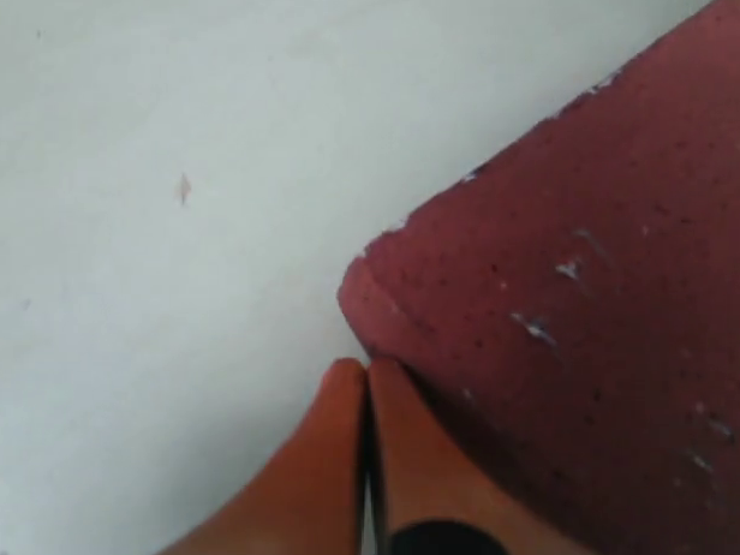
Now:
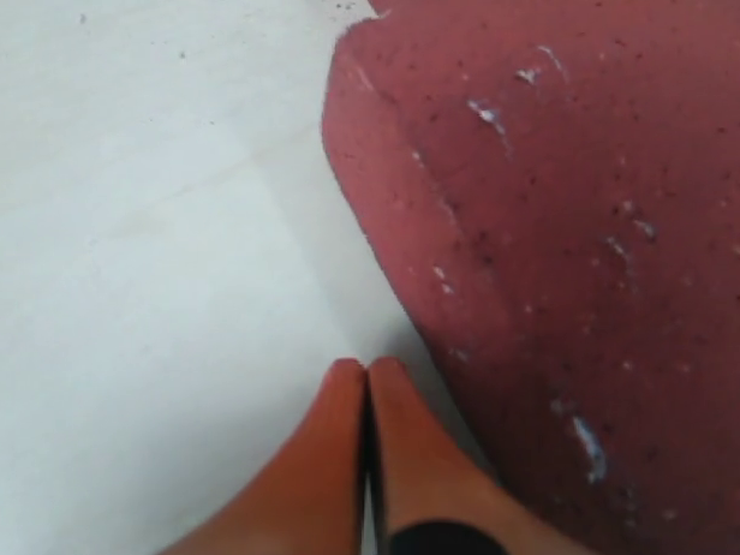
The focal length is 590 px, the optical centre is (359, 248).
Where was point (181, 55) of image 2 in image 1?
out of view
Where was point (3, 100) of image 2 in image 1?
out of view
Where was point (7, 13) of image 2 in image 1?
out of view
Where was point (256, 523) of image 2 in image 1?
on the gripper
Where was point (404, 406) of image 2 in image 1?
on the gripper
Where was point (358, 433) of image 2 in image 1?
on the gripper
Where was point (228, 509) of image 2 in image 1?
on the gripper
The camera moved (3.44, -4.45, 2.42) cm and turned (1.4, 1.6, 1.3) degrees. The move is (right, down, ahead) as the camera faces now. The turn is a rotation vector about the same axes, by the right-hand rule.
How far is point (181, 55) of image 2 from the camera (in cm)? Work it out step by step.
Match in image 1: out of view, so can't triangulate
Estimated depth ≈ 16.6 cm
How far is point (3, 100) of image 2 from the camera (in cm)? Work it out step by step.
Match in image 1: out of view, so can't triangulate
Estimated depth ≈ 15.4 cm
